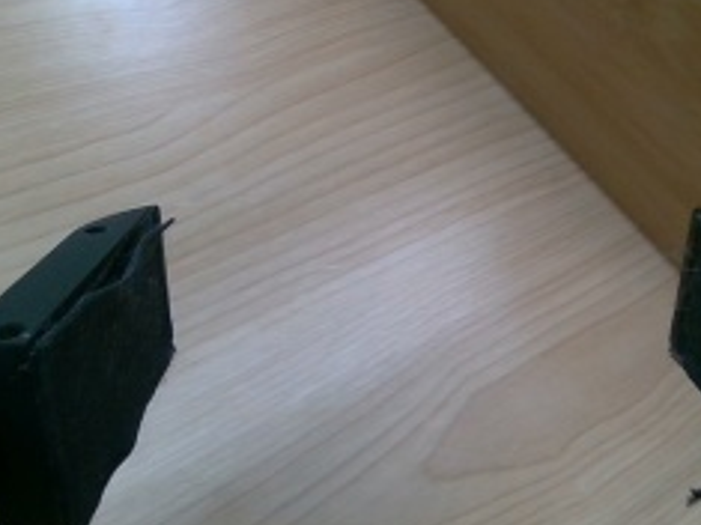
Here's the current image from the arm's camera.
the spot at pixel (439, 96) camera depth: 216 mm.
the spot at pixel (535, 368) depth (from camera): 168 mm.
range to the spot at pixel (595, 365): 171 mm.
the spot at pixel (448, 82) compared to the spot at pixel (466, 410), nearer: The spot at pixel (466, 410).
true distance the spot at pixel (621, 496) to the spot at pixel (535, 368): 35 mm.
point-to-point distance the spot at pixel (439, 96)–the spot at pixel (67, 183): 120 mm.
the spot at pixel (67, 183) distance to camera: 181 mm.
